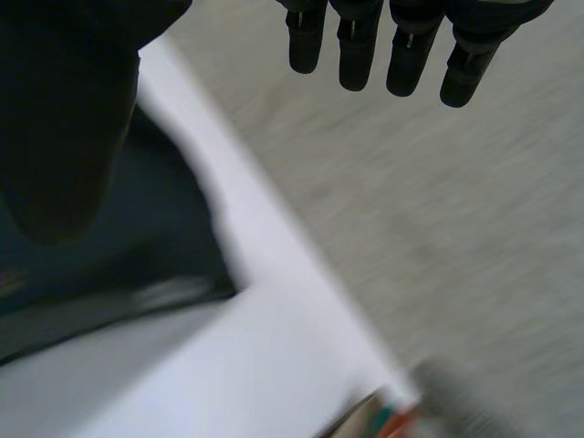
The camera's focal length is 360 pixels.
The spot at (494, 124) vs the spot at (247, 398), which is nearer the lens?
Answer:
The spot at (247, 398).
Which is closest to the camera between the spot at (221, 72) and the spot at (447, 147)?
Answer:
The spot at (447, 147).
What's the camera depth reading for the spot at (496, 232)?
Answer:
21.8 in.
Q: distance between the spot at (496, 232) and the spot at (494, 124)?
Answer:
6.4 in.
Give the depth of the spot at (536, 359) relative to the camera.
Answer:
22.1 in.
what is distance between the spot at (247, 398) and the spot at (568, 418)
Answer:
21.6 in.
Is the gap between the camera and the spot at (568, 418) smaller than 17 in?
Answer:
Nope.
